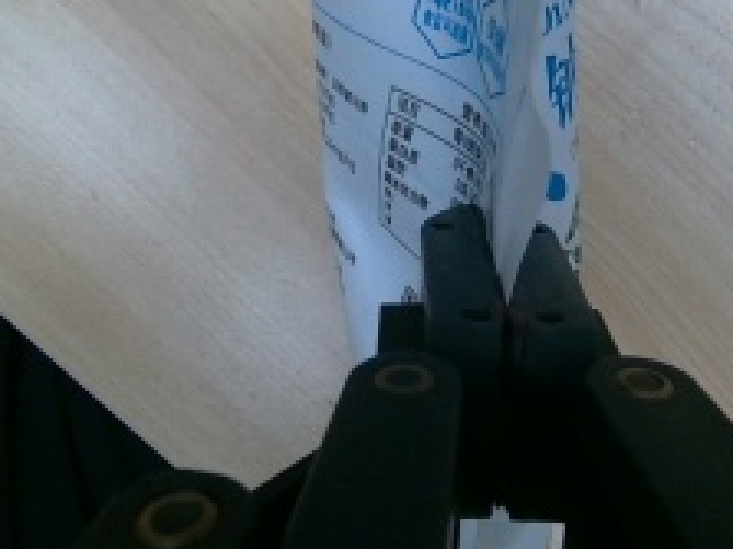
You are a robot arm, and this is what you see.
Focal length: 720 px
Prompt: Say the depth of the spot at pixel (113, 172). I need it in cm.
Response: The spot at pixel (113, 172) appears at a camera distance of 23.8 centimetres.

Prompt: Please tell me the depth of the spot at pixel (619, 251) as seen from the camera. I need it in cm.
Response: From the viewpoint of this photo, the spot at pixel (619, 251) is 22.4 centimetres away.

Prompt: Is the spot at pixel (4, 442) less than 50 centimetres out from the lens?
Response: yes

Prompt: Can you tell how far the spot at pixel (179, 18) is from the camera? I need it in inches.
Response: Seen from the camera, the spot at pixel (179, 18) lies at a depth of 8.9 inches.

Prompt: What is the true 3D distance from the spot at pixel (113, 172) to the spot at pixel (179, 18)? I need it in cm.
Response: The distance from the spot at pixel (113, 172) to the spot at pixel (179, 18) is 5.4 centimetres.

